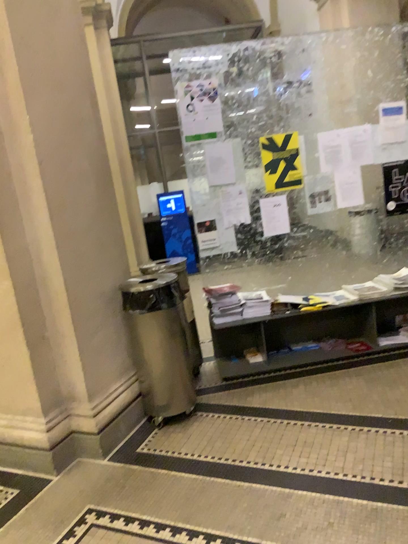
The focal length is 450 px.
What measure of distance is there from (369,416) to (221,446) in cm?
85

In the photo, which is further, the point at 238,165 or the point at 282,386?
the point at 238,165

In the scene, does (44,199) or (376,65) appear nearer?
(44,199)

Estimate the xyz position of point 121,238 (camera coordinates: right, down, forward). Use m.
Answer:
(-0.56, -0.19, 3.11)

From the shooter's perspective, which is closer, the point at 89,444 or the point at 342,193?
the point at 89,444

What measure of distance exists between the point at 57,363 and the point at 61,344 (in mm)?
117

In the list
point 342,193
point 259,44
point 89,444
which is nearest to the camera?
point 89,444

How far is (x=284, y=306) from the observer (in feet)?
11.7

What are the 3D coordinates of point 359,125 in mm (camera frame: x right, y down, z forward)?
(1203, -1084, 3477)

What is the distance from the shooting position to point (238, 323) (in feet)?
11.2

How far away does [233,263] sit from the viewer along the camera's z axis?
3588mm

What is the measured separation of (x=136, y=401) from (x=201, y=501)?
95cm

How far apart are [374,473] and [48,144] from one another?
2.32 metres

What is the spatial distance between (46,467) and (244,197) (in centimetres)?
226

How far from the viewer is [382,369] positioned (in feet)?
10.1

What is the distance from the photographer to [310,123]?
3.44 metres

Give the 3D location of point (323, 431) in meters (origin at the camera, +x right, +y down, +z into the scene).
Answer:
(0.66, 0.91, 2.47)

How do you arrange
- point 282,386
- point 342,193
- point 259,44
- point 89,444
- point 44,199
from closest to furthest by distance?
point 44,199
point 89,444
point 282,386
point 259,44
point 342,193

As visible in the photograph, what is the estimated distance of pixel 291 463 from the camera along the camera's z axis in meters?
2.25

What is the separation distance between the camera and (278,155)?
11.3 feet

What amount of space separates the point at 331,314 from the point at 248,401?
1.16 m

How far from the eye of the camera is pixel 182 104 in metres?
3.30

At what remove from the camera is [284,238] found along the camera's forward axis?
3574 mm
